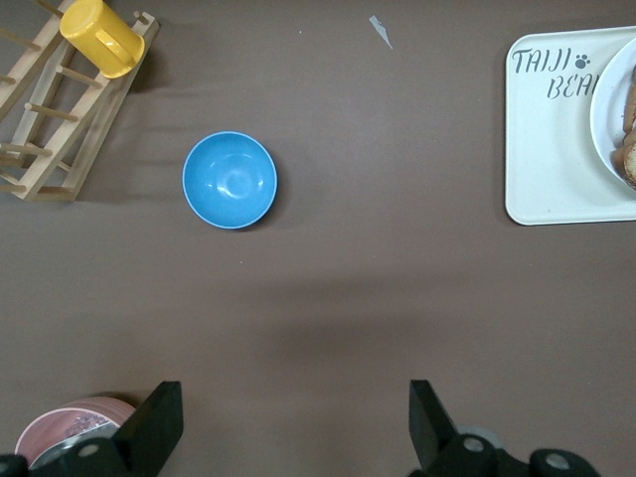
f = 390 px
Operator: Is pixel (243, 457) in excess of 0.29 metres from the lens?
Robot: Yes
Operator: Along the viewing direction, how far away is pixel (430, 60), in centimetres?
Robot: 54.9 centimetres
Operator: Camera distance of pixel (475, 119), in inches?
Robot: 21.8 inches
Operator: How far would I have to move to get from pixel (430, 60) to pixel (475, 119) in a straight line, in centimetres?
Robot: 10.7 centimetres
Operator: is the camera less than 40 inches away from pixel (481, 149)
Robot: Yes
